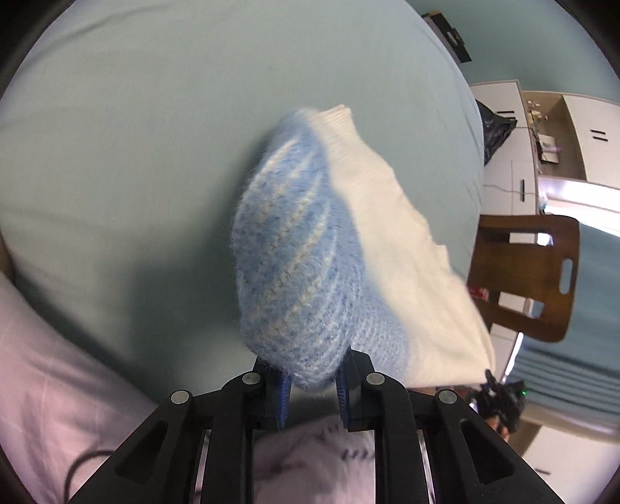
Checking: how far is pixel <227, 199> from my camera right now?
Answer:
Close to 23.1 cm.
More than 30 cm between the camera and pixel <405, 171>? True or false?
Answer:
true
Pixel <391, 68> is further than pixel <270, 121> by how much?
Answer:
9.5 cm.
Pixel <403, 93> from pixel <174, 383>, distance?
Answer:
Best guess: 61.3 cm.
